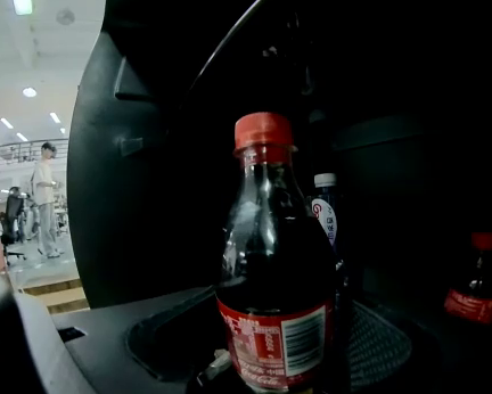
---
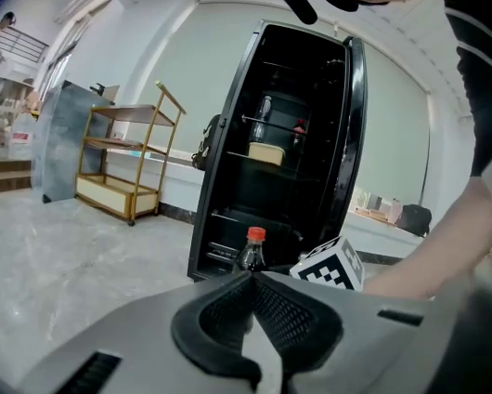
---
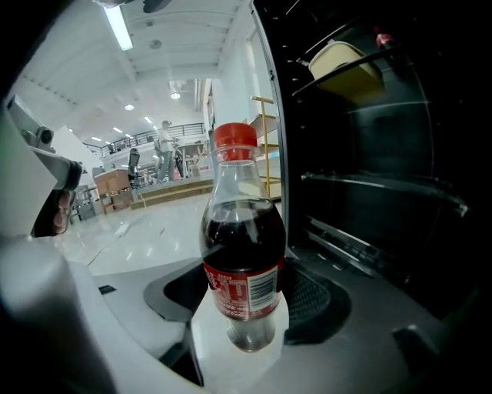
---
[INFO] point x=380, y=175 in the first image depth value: 187 millimetres
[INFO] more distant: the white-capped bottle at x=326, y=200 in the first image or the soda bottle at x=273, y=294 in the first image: the white-capped bottle
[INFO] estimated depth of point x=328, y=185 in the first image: 206 millimetres
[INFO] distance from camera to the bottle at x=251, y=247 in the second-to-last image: 221 millimetres
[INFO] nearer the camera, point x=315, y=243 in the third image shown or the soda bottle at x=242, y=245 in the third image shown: the soda bottle at x=242, y=245 in the third image shown
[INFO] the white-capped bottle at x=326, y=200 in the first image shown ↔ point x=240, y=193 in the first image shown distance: 160 millimetres
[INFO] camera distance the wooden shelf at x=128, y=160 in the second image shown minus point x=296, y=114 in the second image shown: 297 millimetres
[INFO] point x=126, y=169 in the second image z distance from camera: 961 millimetres
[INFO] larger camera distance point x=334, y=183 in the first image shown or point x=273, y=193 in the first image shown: point x=334, y=183 in the first image shown
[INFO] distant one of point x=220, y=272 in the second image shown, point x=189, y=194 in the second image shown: point x=189, y=194 in the second image shown
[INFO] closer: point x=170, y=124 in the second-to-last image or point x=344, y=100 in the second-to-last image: point x=344, y=100 in the second-to-last image
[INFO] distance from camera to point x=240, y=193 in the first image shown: 74 millimetres
